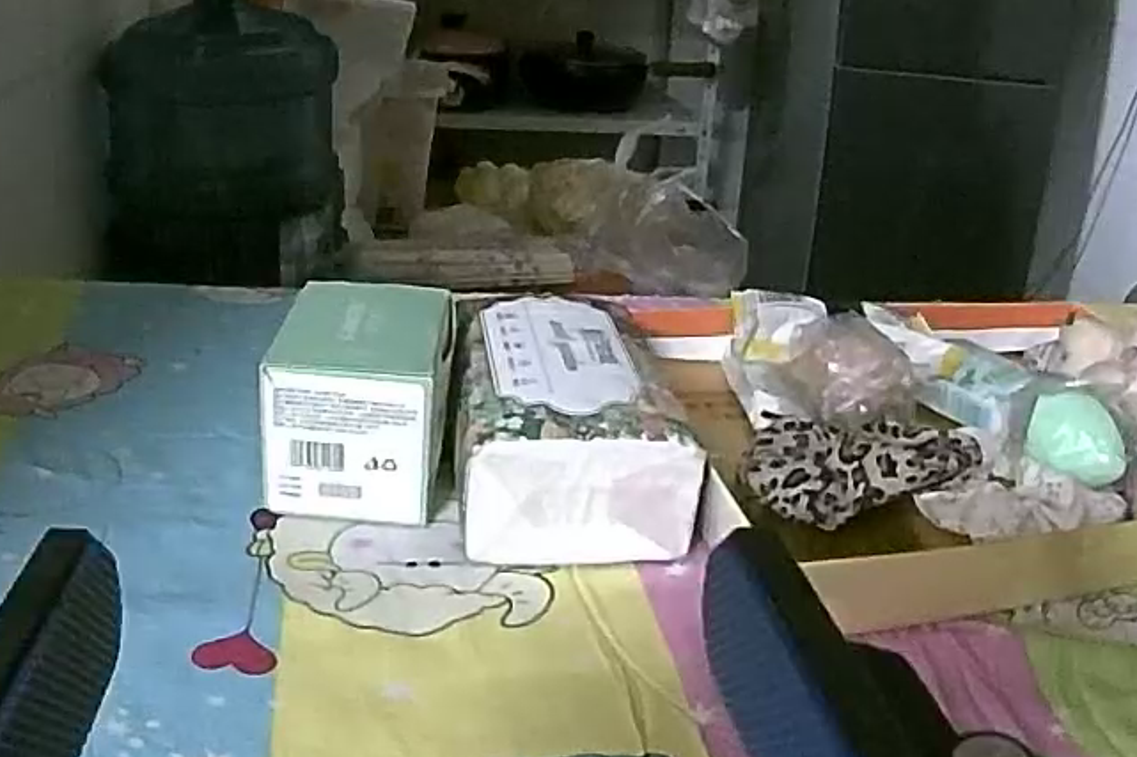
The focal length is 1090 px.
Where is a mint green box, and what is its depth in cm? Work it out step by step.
Location: (353, 378)
Edge pixels: (259, 393), (445, 408)
Span in the image = √((445 - 259)² + (408 - 393)²) = 187 px
Physical span ≈ 7.0 cm
Depth = focal length · physical span / span in the image = 1090 · 7.0 / 187 = 40.8 cm
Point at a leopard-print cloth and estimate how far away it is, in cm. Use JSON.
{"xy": [816, 474], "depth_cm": 40.7}
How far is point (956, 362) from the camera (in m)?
0.48
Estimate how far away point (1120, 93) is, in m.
2.02
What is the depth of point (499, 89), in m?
2.25
